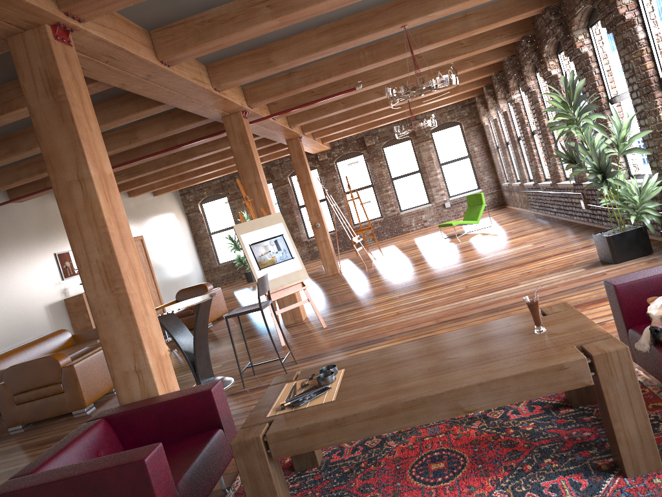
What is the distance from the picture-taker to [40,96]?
370 cm

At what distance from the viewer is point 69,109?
3.67 meters

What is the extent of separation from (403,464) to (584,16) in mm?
6207

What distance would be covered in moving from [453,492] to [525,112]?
10219 mm

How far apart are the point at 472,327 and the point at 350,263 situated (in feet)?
35.1

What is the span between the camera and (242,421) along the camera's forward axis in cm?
456

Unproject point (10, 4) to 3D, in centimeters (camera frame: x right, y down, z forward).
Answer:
(-185, -125, 331)

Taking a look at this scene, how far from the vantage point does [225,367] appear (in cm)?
668

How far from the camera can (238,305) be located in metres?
12.1

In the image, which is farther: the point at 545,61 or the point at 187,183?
the point at 187,183

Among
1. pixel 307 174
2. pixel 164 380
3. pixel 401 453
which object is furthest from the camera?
pixel 307 174

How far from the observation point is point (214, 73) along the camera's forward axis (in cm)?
653

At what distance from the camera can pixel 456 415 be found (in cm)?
243

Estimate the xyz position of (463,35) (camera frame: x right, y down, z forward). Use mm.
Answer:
(1760, -2484, 7626)

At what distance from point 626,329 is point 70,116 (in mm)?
3552

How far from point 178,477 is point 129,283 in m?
1.38

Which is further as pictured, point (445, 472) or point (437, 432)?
point (437, 432)

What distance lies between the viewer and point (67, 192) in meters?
3.71

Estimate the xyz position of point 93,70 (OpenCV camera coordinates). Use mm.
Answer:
(-1974, -1254, 4757)

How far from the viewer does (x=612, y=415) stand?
2.34 m

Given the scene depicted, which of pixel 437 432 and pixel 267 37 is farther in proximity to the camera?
pixel 267 37

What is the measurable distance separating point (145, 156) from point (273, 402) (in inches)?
274

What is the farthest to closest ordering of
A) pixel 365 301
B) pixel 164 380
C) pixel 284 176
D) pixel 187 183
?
pixel 284 176 → pixel 187 183 → pixel 365 301 → pixel 164 380
